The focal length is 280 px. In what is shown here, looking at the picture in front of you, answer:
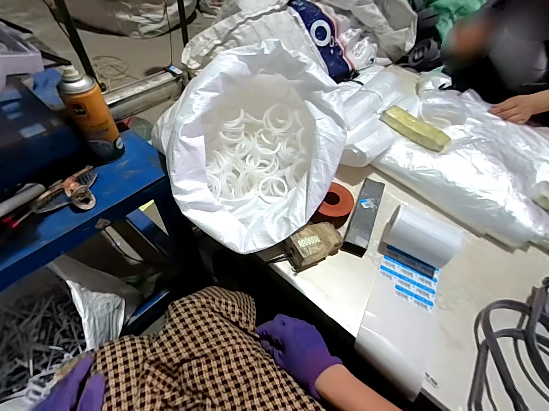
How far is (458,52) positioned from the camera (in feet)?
3.484

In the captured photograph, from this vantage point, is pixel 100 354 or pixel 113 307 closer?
pixel 100 354

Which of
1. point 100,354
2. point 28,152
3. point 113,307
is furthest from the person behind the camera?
point 113,307

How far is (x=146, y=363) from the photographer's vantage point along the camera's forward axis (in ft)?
1.369

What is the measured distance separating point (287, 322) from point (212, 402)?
0.157 metres

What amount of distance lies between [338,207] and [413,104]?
46.2 cm

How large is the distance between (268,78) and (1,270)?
612mm

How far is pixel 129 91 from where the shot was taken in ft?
2.090

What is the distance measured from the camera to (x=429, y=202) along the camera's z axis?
2.186 feet

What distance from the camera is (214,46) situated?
30.29 inches

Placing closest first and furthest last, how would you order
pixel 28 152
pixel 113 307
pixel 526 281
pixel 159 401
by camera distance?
pixel 159 401, pixel 28 152, pixel 526 281, pixel 113 307

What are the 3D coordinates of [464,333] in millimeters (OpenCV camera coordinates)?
(333, 225, 496)

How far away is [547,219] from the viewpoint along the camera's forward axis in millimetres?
604

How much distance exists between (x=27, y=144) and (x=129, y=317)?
0.546m

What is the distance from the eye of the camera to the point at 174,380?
0.435 metres

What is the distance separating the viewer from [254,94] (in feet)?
2.207

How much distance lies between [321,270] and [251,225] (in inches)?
6.30

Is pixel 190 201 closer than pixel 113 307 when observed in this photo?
Yes

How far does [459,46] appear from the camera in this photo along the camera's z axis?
1.036 m

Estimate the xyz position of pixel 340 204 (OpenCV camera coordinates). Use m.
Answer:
(0.143, -0.003, 0.613)

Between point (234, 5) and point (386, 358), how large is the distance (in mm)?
972

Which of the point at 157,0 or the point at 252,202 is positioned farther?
the point at 157,0

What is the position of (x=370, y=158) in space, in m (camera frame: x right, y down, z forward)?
(0.218, -0.107, 0.646)
